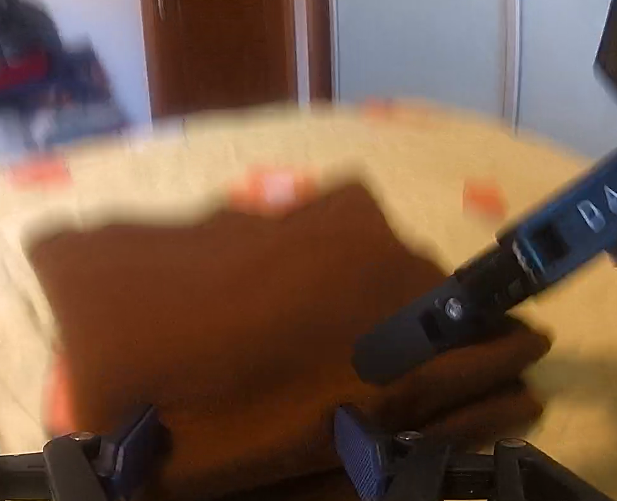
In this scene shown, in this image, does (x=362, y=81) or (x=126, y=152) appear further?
(x=362, y=81)

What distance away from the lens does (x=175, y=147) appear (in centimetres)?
59.6

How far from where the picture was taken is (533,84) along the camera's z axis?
93.2 centimetres

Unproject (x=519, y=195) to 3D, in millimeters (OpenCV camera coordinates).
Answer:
(214, -58, 444)

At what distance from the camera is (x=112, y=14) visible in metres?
2.089

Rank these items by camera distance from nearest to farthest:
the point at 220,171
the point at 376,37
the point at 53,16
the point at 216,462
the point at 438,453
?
the point at 438,453 < the point at 216,462 < the point at 220,171 < the point at 376,37 < the point at 53,16

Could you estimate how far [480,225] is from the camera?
37.7 centimetres

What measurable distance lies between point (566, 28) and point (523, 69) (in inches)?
6.14

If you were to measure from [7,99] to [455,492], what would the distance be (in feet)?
6.877

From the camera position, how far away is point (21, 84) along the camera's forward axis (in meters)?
1.610

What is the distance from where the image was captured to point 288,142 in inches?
23.86

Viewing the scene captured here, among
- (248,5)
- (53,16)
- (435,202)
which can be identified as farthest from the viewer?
(248,5)

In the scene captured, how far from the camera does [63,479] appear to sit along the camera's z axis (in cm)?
7.1

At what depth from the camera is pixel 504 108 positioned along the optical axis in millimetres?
1027

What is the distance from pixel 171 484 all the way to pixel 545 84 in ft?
3.463

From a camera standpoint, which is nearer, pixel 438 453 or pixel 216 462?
pixel 438 453

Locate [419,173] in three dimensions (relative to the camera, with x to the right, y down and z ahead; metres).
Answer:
(0.119, -0.083, 0.494)

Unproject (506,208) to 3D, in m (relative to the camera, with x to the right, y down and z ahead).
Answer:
(0.185, -0.042, 0.413)

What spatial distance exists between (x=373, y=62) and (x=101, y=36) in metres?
1.506

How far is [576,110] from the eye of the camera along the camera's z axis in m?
0.854

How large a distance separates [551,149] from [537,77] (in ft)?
1.313

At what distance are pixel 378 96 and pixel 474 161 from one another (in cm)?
99.2

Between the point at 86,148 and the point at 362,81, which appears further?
the point at 362,81
